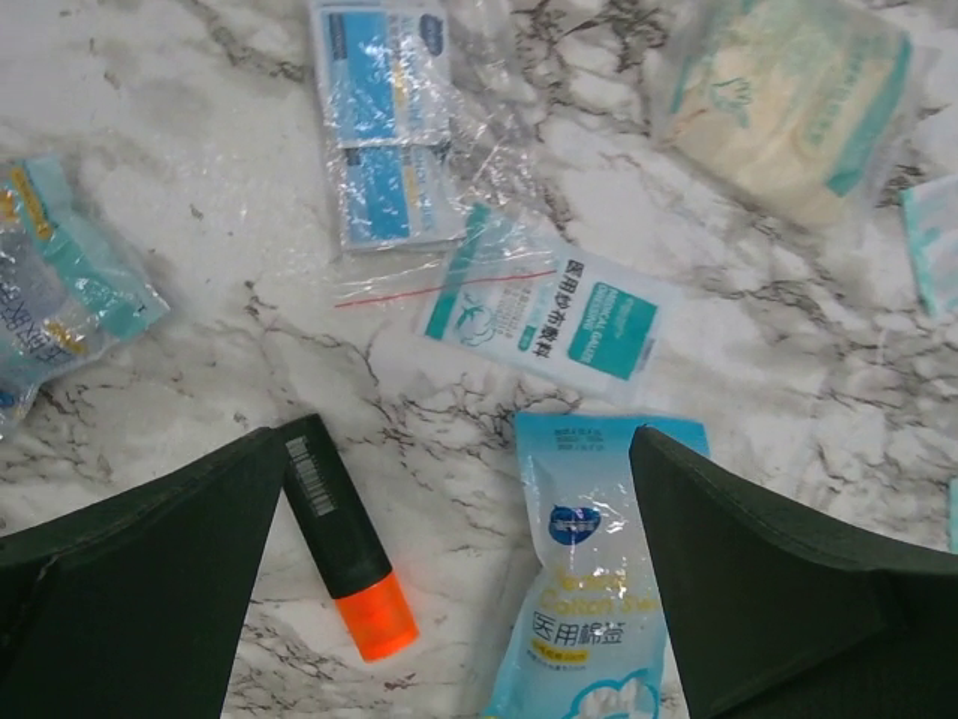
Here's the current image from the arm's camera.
### In this picture, the light-blue pouch seen at (587, 647) is left of the gripper or right?
right

